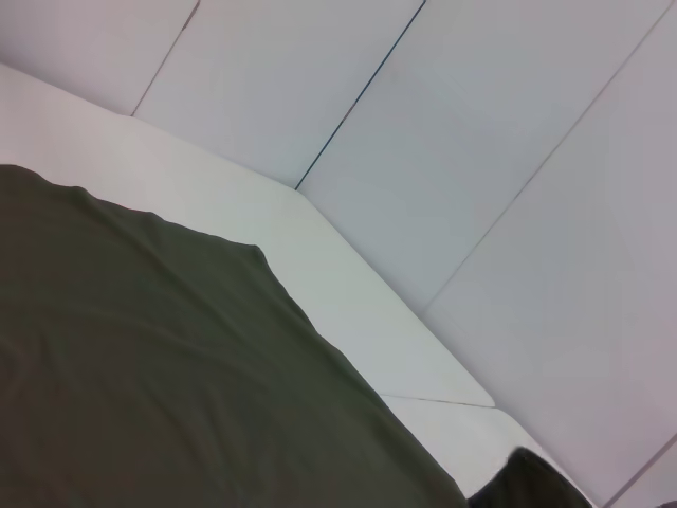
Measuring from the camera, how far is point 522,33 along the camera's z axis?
39.30 inches

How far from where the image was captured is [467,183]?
3.352 feet

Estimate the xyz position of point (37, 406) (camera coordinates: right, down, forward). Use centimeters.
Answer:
(-16.7, 8.5, 37.0)

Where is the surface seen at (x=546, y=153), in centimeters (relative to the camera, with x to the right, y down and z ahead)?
(31.3, -15.2, 94.5)

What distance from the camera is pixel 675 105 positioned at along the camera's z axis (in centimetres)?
84.8

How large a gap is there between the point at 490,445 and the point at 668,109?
1.621 ft

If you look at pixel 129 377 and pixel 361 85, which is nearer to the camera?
pixel 129 377

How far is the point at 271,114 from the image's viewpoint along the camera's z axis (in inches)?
42.97

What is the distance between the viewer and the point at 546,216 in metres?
0.932

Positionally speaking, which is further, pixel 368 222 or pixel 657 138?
pixel 368 222

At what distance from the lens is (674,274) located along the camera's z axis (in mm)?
814

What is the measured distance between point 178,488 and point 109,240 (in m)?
0.281

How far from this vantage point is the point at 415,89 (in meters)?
1.112

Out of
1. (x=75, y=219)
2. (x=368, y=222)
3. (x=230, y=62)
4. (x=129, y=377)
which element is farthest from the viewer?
(x=368, y=222)

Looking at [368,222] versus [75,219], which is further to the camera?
[368,222]

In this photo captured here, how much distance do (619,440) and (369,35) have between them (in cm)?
73.1

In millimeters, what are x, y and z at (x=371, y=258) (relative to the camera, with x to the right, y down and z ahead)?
(70, 1, 1121)

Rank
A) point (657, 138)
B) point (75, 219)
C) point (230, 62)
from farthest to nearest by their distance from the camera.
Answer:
1. point (230, 62)
2. point (657, 138)
3. point (75, 219)

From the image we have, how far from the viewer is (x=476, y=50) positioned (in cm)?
104.5

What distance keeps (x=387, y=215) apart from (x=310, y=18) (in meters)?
0.342

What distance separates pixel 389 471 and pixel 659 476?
429mm

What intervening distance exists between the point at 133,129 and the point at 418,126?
1.527 ft

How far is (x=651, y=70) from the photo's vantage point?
87.3 cm
